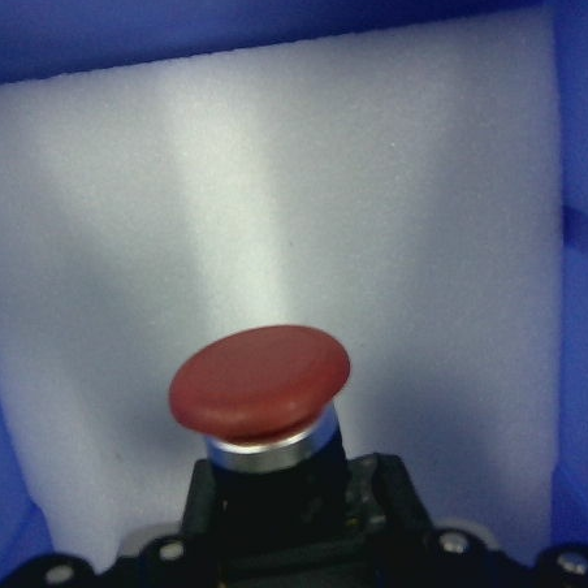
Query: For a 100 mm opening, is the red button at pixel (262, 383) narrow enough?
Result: Yes
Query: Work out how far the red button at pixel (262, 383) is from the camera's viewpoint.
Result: 129 mm
